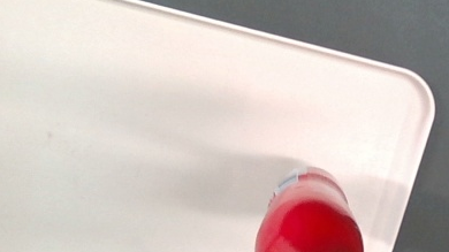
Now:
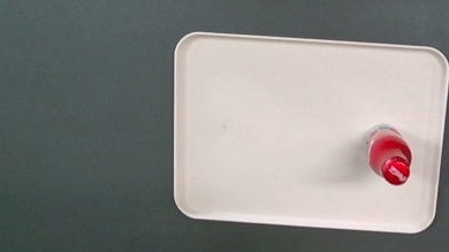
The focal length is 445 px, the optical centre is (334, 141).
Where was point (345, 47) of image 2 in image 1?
[266, 41]
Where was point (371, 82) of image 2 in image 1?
[300, 107]
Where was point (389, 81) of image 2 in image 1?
[331, 111]
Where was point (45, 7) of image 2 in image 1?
out of view
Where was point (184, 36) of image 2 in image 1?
out of view
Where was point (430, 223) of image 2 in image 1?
out of view
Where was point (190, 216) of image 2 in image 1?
out of view
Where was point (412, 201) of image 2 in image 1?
out of view
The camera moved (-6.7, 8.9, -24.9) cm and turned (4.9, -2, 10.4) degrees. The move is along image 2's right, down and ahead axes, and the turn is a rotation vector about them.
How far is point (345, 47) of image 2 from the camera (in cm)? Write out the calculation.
Match in image 1: (266, 41)
Lens distortion: small
With the camera's turn undone = (266, 41) rotated by (-4.9, 2, -10.4) degrees = (269, 93)
Shift in x = 269 - 345 = -76 px
Pixels from centre = 269 - 334 = -65 px
Depth = (focal length * move right - pixels from centre * move ahead) / shift = (445 * (-6.7) - (-65) * (-24.9)) / (-76) = (-2981.5 - 1618.5) / (-76) = -4600 / (-76) = 60.5 cm
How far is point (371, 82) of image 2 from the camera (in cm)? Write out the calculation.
Match in image 1: (300, 107)
Lens distortion: small
With the camera's turn undone = (300, 107) rotated by (-4.9, 2, -10.4) degrees = (313, 150)
Shift in y = 150 - 82 = 68 px
Pixels from centre = 150 - 141 = 9 px
Depth = (focal length * move down - pixels from centre * move ahead) / shift = (445 * 8.9 - 9 * (-24.9)) / 68 = (3960.5 - (-224.1)) / 68 = 4184.6 / 68 = 61.5 cm
